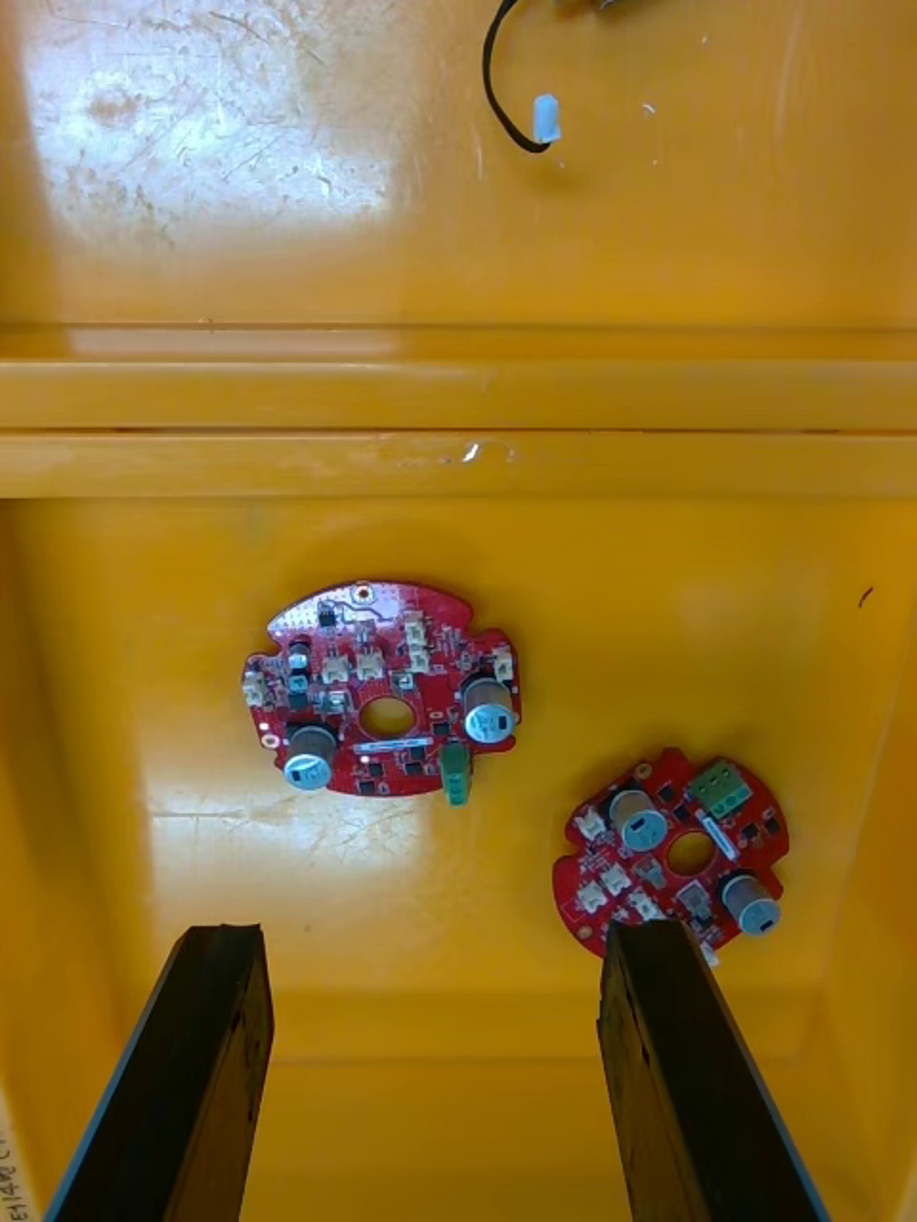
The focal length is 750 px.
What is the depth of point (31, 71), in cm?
19.8
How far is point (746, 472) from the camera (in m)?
0.172
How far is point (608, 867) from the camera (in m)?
0.276
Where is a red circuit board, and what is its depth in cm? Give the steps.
Position in the image: (602, 881)
Edges: (584, 943), (755, 777)
Apparent size = sqrt((755 - 584)^2 + (943 - 777)^2) = 238 px
Actual size ≈ 9.1 cm
Distance = focal length * actual size / apparent size = 750 * 9.1 / 238 = 28.7 cm
